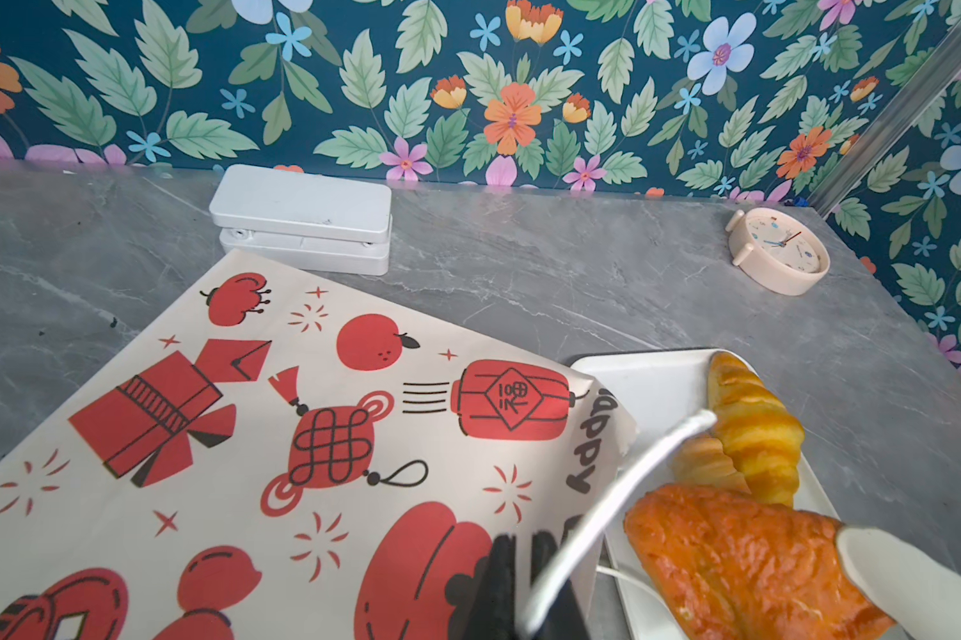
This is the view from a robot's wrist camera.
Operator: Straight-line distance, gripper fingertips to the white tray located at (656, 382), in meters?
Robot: It measures 0.353 m.
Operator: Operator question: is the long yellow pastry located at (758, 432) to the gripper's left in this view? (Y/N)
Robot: N
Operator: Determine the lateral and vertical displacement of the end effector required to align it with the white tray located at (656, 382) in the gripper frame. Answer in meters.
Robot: The alignment correction needed for the white tray located at (656, 382) in the end effector's frame is 0.131 m to the right and 0.158 m down.
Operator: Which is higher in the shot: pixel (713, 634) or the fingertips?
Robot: In the shot, the fingertips appear higher than pixel (713, 634).
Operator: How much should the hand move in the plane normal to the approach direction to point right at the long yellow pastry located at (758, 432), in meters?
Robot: You'd move 0.201 m to the right and 0.160 m down.
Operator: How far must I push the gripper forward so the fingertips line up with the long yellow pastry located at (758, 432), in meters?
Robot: About 0.220 m, forward only.
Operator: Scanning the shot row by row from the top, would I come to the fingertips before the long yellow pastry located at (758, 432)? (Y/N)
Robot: N.
